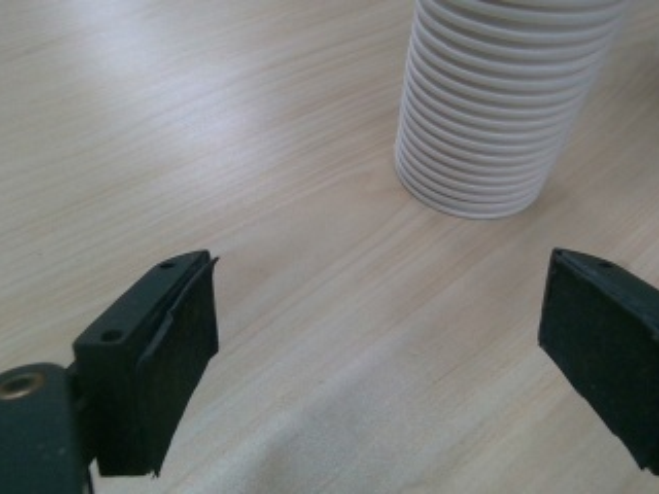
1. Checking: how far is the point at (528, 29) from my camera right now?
13.8 centimetres
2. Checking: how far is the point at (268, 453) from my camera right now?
14.1 centimetres
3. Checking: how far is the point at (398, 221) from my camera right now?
20.2 centimetres
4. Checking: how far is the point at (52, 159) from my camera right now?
22.7 centimetres
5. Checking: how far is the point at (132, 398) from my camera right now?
6.6 centimetres
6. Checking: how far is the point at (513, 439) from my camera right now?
14.3 centimetres
